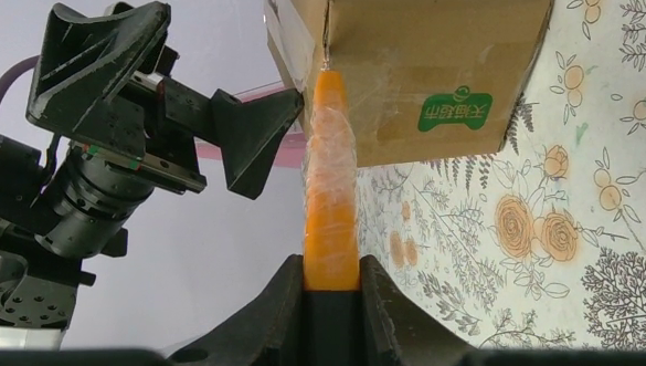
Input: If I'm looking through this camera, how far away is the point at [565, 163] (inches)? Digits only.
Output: 9.5
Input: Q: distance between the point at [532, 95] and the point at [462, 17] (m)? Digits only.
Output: 0.066
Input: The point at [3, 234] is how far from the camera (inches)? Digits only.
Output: 12.9
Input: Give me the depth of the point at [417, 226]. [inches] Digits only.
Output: 17.2
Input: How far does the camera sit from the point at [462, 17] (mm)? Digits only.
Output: 231
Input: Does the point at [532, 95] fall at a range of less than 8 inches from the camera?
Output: no
